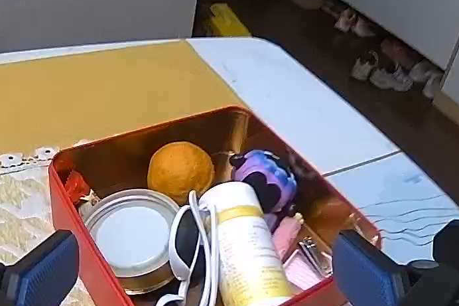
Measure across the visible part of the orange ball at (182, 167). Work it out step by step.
True size ≈ 4.4 cm
Edge pixels: (168, 195), (194, 145)
Apparent size = √((194 - 168)² + (195 - 145)²) = 56 px
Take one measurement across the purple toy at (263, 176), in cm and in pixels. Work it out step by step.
True size ≈ 5.9 cm
Edge pixels: (245, 153), (291, 212)
Apparent size = √((291 - 245)² + (212 - 153)²) = 75 px
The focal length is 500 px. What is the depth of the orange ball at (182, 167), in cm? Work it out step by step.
Distance = focal length × true size / apparent size = 500 × 4.4 / 56 = 39.3 cm
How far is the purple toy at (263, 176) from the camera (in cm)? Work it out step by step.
Distance = focal length × true size / apparent size = 500 × 5.9 / 75 = 39.3 cm
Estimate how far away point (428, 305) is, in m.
0.079
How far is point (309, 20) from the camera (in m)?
2.631
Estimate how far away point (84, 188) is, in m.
0.363
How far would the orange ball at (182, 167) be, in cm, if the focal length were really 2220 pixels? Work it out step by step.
Distance = focal length × true size / apparent size = 2220 × 4.4 / 56 = 174.4 cm
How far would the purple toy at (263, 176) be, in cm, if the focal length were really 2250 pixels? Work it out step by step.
Distance = focal length × true size / apparent size = 2250 × 5.9 / 75 = 177.0 cm
